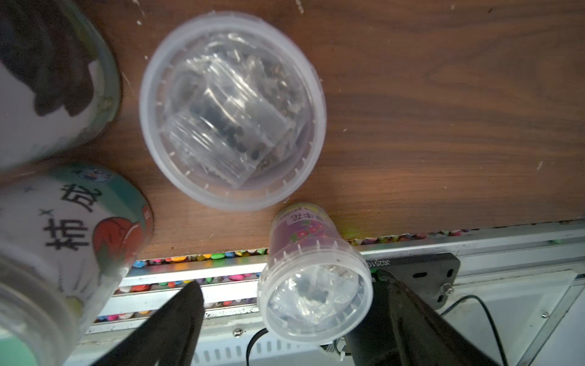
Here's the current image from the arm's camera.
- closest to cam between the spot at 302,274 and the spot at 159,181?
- The spot at 302,274.
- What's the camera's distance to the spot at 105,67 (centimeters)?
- Roughly 10.7 cm.
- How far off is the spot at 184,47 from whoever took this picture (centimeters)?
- Roughly 6.7 cm.
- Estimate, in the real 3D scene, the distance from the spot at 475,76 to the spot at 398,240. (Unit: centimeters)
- Roughly 14.2 cm.
